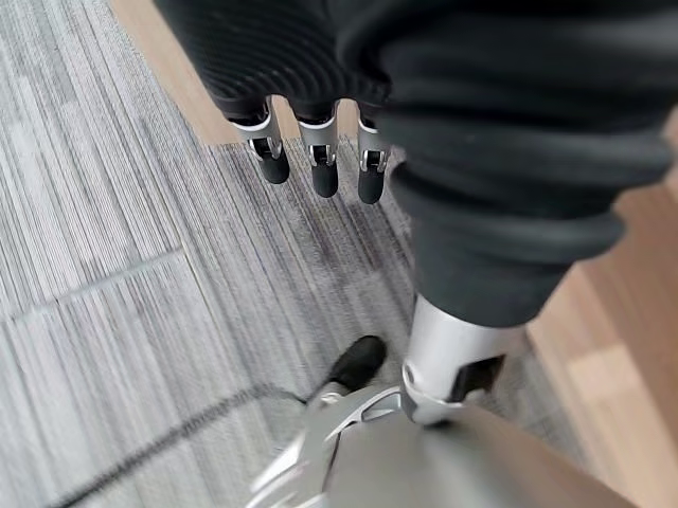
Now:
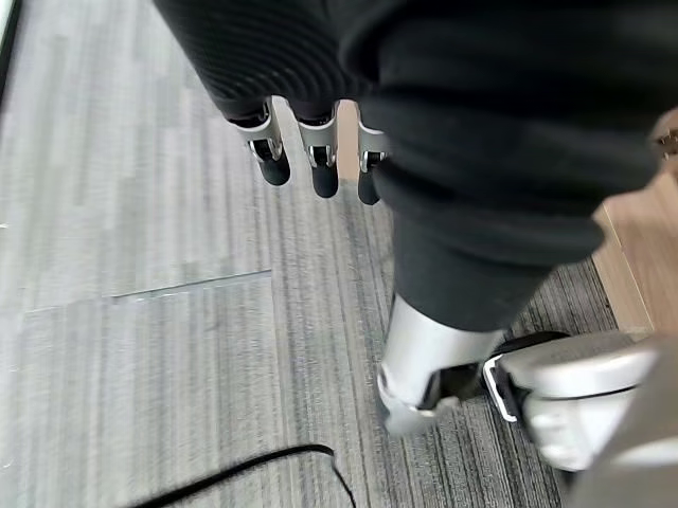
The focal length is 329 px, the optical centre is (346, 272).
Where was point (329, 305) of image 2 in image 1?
[248, 263]
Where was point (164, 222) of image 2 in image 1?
[44, 225]
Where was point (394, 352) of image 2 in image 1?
moved
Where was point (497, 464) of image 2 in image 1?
hidden
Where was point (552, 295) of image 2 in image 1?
hidden
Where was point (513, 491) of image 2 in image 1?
hidden
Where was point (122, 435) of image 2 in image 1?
[74, 442]
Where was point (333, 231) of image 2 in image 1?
[231, 195]
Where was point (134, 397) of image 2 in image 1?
[73, 404]
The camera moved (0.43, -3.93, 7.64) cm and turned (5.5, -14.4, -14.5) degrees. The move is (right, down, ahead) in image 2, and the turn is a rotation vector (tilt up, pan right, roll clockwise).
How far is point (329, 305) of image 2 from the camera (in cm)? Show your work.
Same point in image 1: (248, 263)
Lens distortion: small
Without the rotation = (248, 263) rotated by (-5.5, 14.4, 14.5) degrees = (334, 281)
Disparity in y = 281 - 305 = -24 px
Pixels from centre = 281 - 272 = 9 px
Depth = (focal length × move down - pixels from centre × move ahead) / disparity = (329 × (-3.93) - 9 × 7.64) / (-24) = (-1292.97 - 68.76) / (-24) = -1361.73 / (-24) = 56.7 cm
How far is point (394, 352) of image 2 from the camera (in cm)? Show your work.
Same point in image 1: it moved, so can't triangulate
Depth by eye ≈ 15.1 cm
